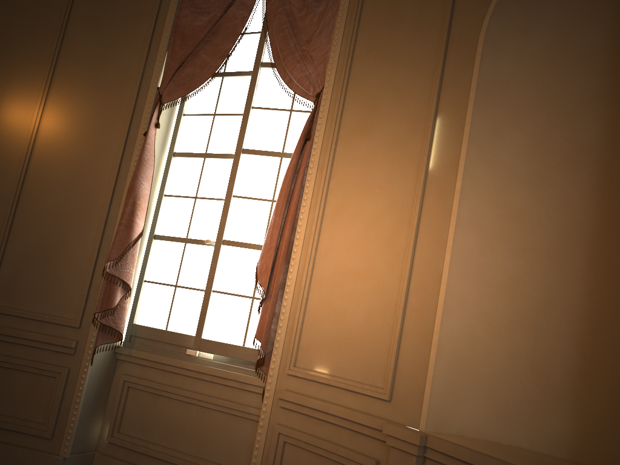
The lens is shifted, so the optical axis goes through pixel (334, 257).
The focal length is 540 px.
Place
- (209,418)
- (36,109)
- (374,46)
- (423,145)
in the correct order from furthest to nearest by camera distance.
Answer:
(36,109)
(209,418)
(374,46)
(423,145)

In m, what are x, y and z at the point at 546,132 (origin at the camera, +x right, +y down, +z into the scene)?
(0.98, -0.58, 2.50)

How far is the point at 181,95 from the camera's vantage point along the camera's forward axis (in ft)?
12.2

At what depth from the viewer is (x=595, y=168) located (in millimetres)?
2363

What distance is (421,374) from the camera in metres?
2.32

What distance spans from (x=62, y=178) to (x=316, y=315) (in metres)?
2.16

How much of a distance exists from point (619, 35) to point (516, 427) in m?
1.80

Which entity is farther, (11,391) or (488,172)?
(11,391)

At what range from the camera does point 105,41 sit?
387cm

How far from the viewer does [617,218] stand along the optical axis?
2239mm

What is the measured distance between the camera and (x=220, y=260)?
3443 mm

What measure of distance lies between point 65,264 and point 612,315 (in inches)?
129

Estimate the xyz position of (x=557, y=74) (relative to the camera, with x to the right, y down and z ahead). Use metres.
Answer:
(1.05, -0.86, 2.53)

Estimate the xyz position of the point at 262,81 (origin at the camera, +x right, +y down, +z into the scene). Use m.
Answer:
(-0.49, -1.19, 3.62)

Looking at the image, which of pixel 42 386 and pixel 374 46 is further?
pixel 42 386

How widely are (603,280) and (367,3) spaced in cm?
206

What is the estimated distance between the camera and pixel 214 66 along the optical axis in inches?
145

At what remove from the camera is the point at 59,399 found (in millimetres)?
3433

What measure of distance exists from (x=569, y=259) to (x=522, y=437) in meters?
0.79

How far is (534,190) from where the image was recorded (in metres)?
2.46

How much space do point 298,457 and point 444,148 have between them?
169 cm

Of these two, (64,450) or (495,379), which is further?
(64,450)

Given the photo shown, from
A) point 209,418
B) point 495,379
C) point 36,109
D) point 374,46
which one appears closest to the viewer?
point 495,379
